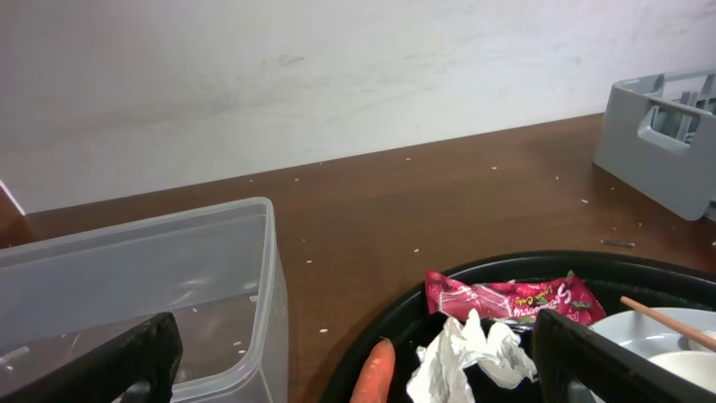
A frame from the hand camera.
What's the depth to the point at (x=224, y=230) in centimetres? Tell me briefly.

About 33.2 cm.

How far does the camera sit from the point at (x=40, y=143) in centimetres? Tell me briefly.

58.3 cm, roughly.

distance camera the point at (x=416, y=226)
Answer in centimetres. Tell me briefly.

42.8 cm, roughly.

